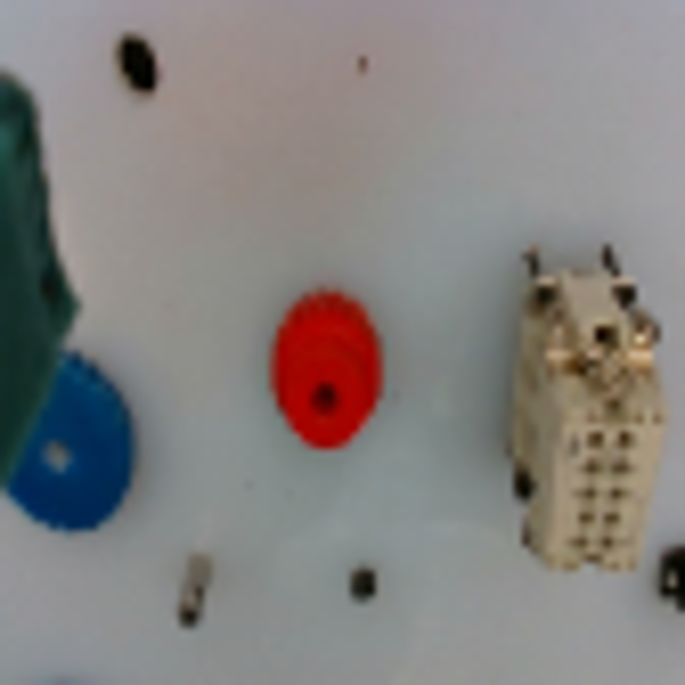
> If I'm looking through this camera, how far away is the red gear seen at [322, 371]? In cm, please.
32.2 centimeters.
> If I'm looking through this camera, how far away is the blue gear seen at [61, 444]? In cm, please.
36.9 centimeters.
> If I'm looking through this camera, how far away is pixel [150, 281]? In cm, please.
34.8 centimeters.
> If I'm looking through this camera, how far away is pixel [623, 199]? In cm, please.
31.3 centimeters.
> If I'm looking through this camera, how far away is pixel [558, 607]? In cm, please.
39.2 centimeters.
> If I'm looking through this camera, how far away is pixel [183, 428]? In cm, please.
37.4 centimeters.
